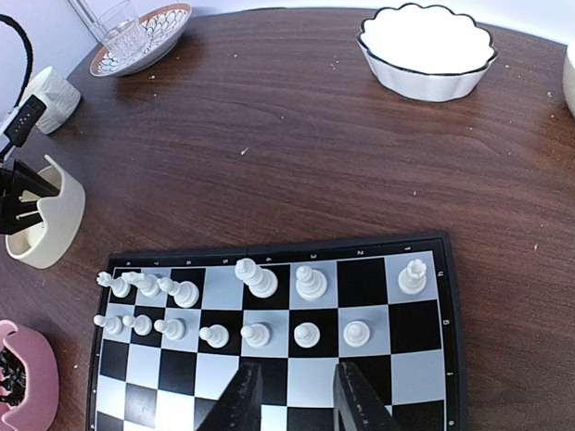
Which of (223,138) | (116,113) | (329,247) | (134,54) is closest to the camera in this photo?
(329,247)

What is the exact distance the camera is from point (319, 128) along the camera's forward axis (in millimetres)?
284

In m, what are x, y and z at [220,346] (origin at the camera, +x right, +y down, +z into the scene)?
(-0.045, 0.087, 0.194)

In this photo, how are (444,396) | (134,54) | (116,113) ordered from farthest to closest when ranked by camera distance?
(134,54), (116,113), (444,396)

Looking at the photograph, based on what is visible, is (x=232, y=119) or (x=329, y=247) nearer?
(x=329, y=247)

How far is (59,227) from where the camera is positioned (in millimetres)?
284

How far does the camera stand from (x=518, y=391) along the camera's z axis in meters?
0.145

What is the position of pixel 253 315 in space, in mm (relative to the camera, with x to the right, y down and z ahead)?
(-23, 66, 201)

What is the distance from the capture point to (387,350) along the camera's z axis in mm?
170

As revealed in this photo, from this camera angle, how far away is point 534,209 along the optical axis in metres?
0.196

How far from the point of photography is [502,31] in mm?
300

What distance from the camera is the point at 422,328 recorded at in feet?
0.559

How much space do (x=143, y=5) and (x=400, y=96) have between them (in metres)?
0.597

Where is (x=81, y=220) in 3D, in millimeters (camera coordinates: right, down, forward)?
(-240, 6, 312)

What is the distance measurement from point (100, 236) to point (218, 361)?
0.196 meters

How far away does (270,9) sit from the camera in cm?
43.2

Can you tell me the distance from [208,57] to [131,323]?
0.363m

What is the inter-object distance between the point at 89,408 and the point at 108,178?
0.829 feet

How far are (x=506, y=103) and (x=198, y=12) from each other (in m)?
0.556

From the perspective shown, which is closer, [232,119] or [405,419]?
[405,419]

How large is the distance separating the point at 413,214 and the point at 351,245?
5.7cm

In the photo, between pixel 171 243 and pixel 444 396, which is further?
pixel 171 243

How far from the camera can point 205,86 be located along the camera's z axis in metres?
0.363
